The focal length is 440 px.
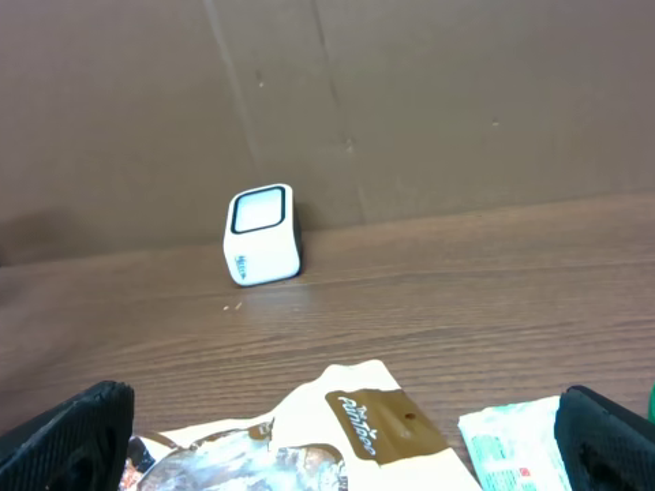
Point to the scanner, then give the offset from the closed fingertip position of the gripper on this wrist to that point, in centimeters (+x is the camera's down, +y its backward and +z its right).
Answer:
(261, 235), offset (-4.7, -44.7, -8.3)

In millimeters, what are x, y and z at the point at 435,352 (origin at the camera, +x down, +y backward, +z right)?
(90, -368, 92)

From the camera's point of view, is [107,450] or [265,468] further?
[265,468]

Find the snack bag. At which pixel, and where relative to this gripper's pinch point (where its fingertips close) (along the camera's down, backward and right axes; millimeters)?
(365, 418), offset (82, -202, 22)

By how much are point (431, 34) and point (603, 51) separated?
7.49 inches

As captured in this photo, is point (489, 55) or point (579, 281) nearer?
point (579, 281)

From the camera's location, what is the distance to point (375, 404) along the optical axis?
313 mm

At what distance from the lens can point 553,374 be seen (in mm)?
315

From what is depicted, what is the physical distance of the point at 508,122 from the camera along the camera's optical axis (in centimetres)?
53.3

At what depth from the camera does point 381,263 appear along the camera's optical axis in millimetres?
529

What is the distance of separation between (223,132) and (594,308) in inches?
20.53

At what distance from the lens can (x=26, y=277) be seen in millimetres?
811

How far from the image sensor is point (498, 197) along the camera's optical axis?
579mm

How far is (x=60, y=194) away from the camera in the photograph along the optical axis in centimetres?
80.0

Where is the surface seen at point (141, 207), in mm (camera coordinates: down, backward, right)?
(-64, -763, -314)

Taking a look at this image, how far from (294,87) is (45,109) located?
426mm

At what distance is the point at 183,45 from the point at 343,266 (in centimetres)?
37.1

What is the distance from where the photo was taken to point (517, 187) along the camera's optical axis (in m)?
0.567

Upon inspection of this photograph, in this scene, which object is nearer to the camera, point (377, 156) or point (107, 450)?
point (107, 450)
